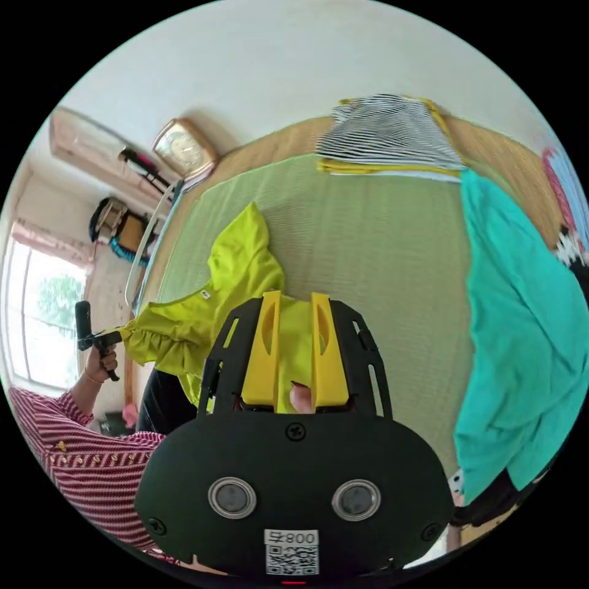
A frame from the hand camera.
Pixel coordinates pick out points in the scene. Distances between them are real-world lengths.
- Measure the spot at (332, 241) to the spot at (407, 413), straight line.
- roughly 0.319 m
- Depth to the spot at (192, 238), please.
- roughly 0.578 m
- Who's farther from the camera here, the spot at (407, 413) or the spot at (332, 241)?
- the spot at (332, 241)
